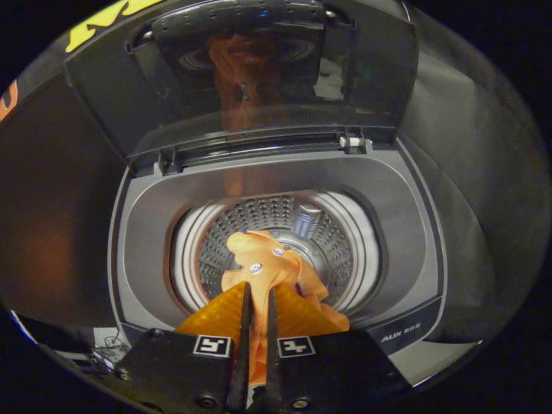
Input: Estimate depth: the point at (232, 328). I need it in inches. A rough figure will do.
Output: about 3 inches
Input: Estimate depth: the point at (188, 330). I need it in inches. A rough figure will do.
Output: about 3 inches
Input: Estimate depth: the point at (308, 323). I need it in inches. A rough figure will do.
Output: about 4 inches
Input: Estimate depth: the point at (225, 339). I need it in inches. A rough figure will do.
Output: about 3 inches
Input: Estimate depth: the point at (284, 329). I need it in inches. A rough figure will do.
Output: about 3 inches
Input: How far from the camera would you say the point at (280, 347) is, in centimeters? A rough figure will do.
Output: about 6 centimeters
